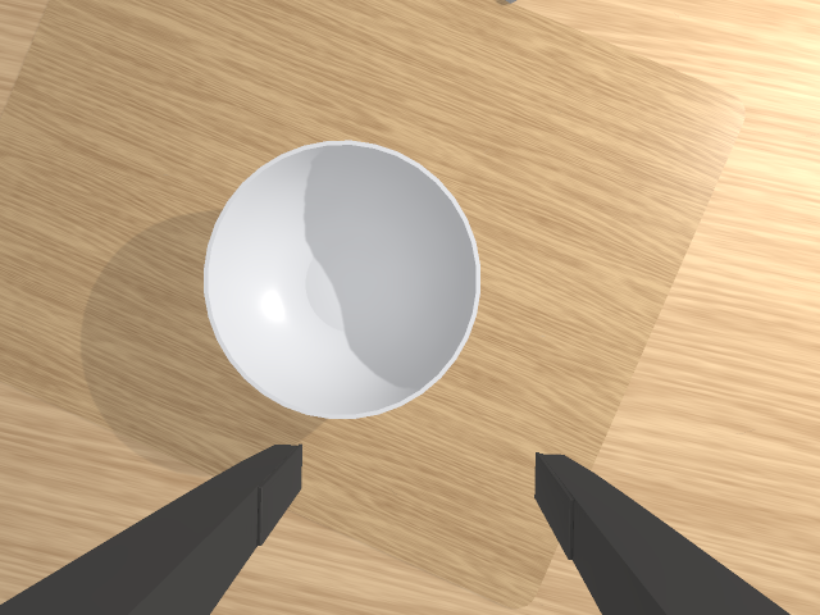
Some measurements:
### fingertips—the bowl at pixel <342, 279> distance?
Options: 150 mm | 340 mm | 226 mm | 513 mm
226 mm

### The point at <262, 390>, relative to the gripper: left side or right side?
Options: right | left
left

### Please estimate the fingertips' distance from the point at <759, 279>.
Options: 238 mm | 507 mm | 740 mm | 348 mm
348 mm

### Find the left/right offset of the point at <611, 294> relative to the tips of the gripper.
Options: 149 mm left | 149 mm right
149 mm right

